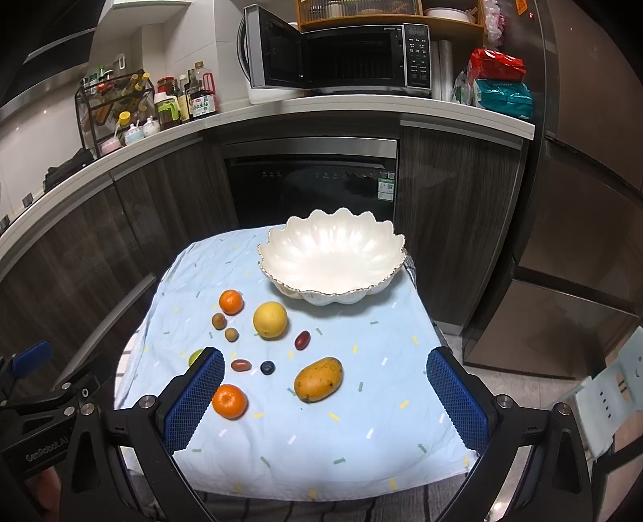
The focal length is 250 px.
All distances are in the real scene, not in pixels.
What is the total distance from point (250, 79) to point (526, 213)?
2.363 feet

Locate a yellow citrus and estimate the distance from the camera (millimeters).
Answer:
(270, 320), 362 millimeters

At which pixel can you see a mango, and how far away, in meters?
[318, 380], 0.292 meters

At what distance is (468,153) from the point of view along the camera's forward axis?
0.468 metres

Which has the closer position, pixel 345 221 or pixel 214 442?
pixel 214 442

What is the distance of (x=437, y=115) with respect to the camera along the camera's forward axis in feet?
1.375

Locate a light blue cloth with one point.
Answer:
[321,434]

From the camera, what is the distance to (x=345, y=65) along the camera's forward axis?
606mm

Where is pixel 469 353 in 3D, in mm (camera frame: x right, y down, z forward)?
(506, 268, 727)

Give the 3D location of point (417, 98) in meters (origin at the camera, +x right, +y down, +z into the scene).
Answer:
(0.203, -0.393, 0.412)

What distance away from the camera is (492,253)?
59.8cm

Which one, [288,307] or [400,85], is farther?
[400,85]

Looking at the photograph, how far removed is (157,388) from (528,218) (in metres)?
0.832

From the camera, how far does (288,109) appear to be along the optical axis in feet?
1.766

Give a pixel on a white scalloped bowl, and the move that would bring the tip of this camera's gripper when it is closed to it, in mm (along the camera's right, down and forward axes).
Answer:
[333,251], offset (18, -93, 419)

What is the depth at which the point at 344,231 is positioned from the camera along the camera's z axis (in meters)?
0.564

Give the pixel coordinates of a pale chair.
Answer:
(611, 386)

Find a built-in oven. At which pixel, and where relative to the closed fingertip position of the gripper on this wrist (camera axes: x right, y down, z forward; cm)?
[313, 181], offset (-3.5, -31.9, 56.4)

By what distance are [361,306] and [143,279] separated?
646mm

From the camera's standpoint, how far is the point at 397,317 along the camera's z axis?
39.3 centimetres

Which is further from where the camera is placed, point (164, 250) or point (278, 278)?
point (164, 250)

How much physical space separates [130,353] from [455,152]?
0.838 m

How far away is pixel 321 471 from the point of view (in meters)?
0.223
